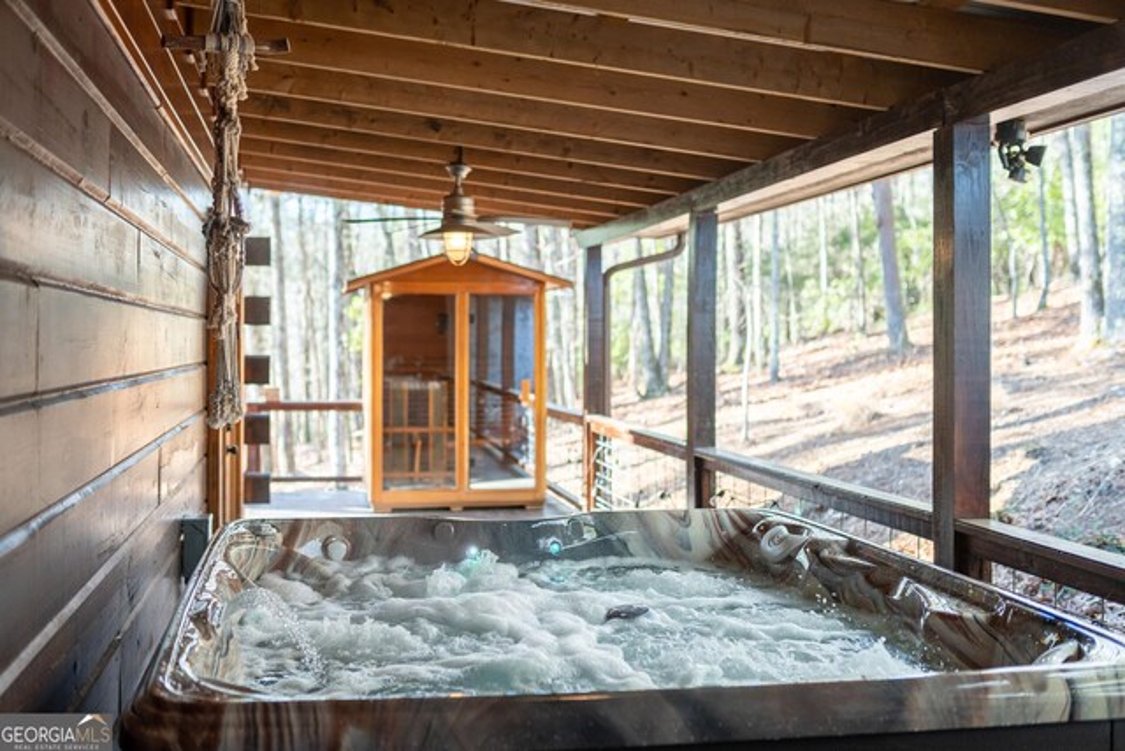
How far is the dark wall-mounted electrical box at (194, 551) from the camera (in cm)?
360.0
